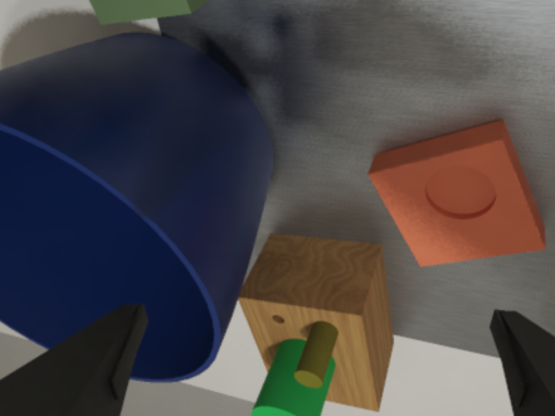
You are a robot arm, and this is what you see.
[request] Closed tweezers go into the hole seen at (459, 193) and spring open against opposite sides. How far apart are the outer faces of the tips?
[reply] 38 millimetres
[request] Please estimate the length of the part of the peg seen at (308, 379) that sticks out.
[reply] 35 millimetres
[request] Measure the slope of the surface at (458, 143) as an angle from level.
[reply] 90°
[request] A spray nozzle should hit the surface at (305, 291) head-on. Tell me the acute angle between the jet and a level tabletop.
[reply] 0°
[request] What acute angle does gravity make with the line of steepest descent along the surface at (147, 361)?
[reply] 5°
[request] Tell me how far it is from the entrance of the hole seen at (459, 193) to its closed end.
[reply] 5 millimetres
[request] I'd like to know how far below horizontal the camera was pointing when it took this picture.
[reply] 42°
